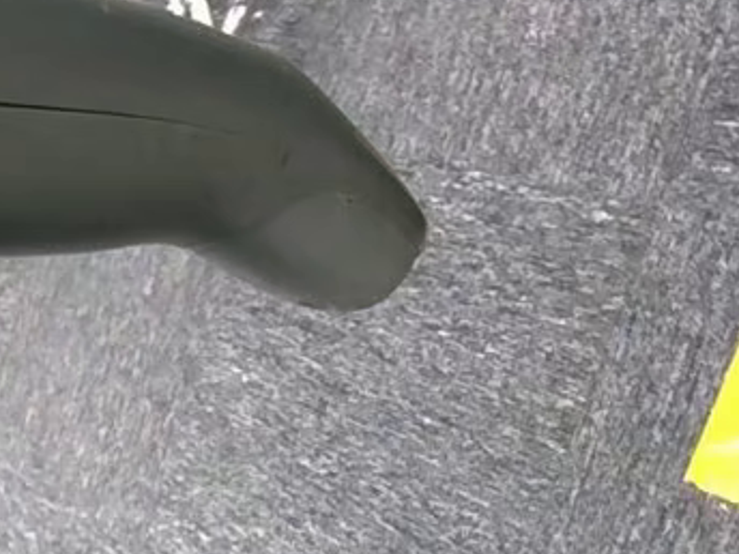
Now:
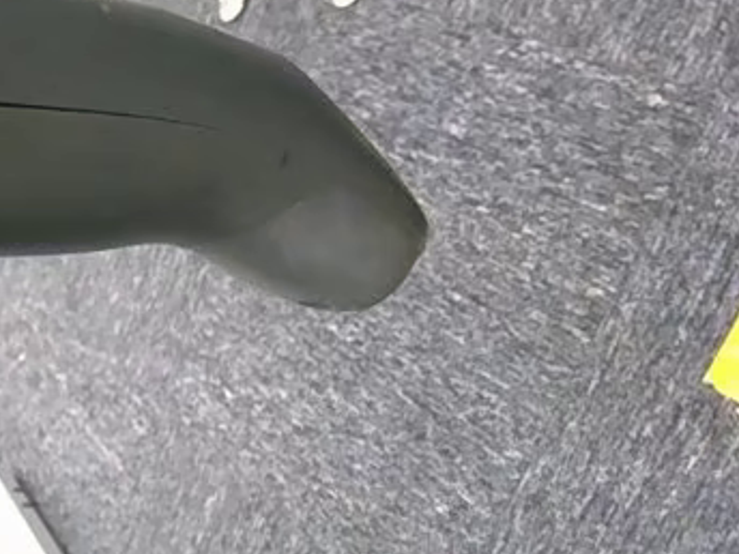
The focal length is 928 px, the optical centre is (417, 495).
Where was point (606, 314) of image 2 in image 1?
[579, 424]
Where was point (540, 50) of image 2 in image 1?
[483, 180]
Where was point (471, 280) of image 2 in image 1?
[440, 402]
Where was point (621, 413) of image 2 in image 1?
[606, 519]
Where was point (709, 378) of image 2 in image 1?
[690, 477]
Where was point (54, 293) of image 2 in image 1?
[19, 451]
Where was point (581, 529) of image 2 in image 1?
out of view
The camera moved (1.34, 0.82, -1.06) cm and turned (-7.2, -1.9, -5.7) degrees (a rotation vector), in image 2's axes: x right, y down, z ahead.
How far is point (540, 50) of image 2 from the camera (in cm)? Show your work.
In image 1: (483, 180)
Lens distortion: small
With the camera's turn undone = (483, 180) rotated by (7.2, 1.9, 5.7) degrees = (557, 53)
Parallax in x = 557 − 540 = 17 px
Pixels from centre = 557 − 417 = 140 px
Depth = (focal length × move right − pixels from centre × move ahead) / parallax = (928 × 1.34 − 140 × (-1.06)) / 17 = (1243.52 − (-148.4)) / 17 = 1391.92 / 17 = 81.9 cm
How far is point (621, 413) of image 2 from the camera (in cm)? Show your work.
In image 1: (606, 519)
Lens distortion: small
With the camera's turn undone = (606, 519) rotated by (7.2, 1.9, 5.7) degrees = (641, 422)
Parallax in x = 641 − 621 = 20 px
Pixels from centre = 641 − 417 = 224 px
Depth = (focal length × move right − pixels from centre × move ahead) / parallax = (928 × 1.34 − 224 × (-1.06)) / 20 = (1243.52 − (-237.44)) / 20 = 1480.96 / 20 = 74.0 cm
